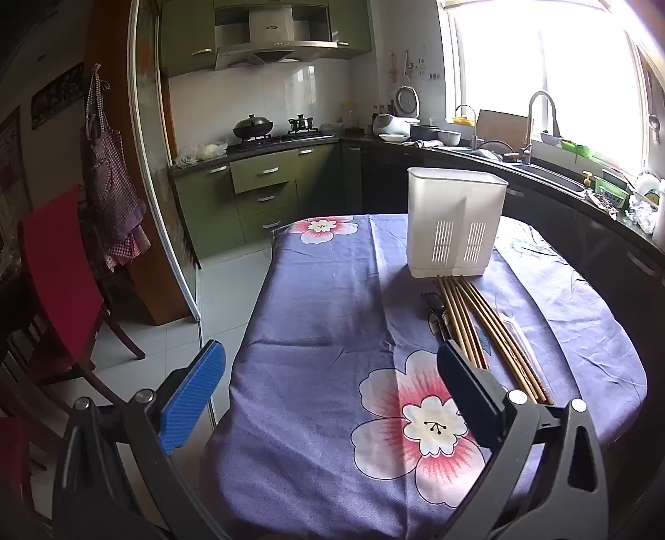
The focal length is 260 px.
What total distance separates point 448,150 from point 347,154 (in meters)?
0.894

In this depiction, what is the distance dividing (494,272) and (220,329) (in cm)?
132.6

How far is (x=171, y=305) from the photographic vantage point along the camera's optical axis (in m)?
1.287

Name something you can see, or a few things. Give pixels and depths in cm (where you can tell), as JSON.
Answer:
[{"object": "clear plastic spoon", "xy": [520, 337]}, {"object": "purple flowered cloth", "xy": [324, 316], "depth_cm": 32.8}, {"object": "white slotted utensil holder", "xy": [455, 222], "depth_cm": 31.8}, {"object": "black fork", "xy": [437, 310], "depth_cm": 31.5}, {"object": "red-backed chair", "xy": [54, 266]}]

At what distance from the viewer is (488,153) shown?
3.412 ft

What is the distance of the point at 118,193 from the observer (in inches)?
31.89

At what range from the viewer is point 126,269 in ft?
3.533

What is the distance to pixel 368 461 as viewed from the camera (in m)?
0.171

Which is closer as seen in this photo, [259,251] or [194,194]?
[194,194]

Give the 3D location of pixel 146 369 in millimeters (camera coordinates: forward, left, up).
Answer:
(1043, 988, -522)

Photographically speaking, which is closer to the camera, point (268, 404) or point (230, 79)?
point (268, 404)

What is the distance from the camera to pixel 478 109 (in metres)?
1.304

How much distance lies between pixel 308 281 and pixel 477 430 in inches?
13.55

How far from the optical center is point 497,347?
0.821 ft

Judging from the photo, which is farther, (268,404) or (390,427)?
(268,404)

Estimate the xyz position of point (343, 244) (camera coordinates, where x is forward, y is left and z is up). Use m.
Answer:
(0.485, -0.024, 0.052)

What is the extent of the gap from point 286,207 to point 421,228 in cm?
169.4

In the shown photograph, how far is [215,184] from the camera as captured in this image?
1.558 meters
